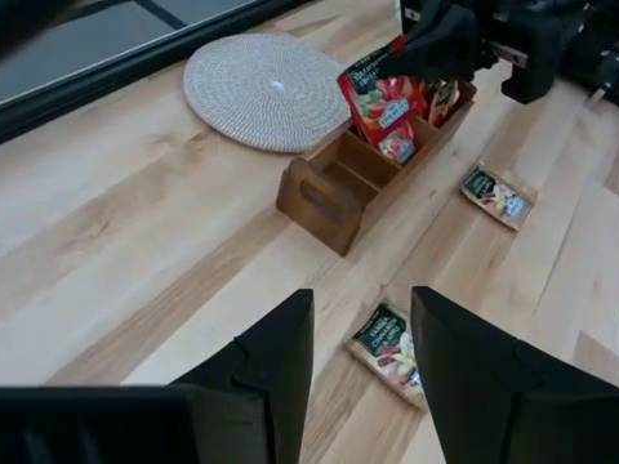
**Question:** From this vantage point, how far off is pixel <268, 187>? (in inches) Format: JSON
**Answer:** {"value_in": 15.3}

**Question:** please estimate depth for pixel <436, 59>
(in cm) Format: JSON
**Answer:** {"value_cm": 34.3}

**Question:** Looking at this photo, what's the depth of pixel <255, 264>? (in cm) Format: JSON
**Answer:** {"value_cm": 33.8}

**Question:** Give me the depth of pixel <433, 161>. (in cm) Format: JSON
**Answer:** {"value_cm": 45.7}

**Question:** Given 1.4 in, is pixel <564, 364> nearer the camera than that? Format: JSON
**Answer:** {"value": false}

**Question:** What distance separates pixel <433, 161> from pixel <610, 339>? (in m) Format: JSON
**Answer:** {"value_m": 0.241}

